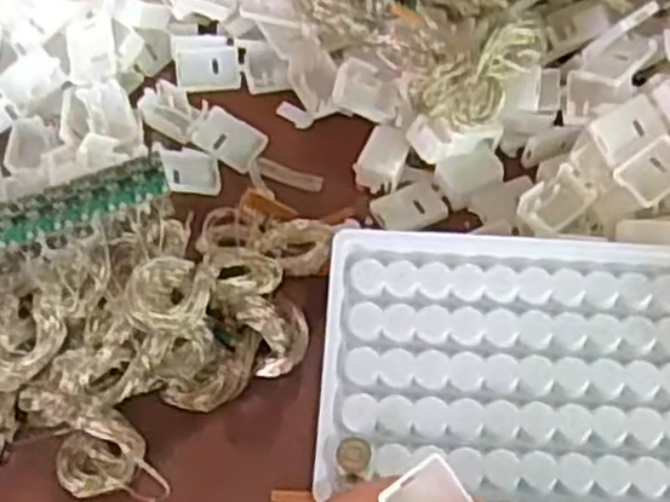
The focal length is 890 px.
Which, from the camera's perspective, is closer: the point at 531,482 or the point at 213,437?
the point at 531,482

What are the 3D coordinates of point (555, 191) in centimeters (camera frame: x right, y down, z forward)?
(8.5, -2.3, 33.7)

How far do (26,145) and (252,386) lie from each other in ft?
0.493

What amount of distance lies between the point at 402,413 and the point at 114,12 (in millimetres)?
209

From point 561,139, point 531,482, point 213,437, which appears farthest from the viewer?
point 561,139

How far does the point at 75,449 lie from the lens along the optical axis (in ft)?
1.013

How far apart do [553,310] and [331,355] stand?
78 mm

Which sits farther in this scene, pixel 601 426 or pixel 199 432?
pixel 199 432

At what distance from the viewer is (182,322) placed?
29.9cm

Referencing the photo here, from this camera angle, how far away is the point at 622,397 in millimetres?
291

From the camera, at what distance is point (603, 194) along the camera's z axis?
333 mm

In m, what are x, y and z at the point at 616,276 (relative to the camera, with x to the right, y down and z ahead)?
(0.099, 0.009, 0.308)

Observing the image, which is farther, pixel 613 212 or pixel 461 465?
pixel 613 212

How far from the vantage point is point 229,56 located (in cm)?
39.9

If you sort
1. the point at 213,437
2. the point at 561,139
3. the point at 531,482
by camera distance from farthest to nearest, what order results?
the point at 561,139 → the point at 213,437 → the point at 531,482

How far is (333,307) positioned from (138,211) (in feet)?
0.267

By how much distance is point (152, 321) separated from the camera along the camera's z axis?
296mm

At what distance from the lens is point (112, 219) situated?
327 millimetres

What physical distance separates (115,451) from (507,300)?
14.3cm

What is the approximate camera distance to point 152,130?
39.0 cm

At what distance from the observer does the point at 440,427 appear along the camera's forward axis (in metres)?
0.291

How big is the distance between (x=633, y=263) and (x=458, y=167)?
83mm

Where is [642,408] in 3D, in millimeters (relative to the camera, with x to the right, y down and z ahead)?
(102, 52, 290)
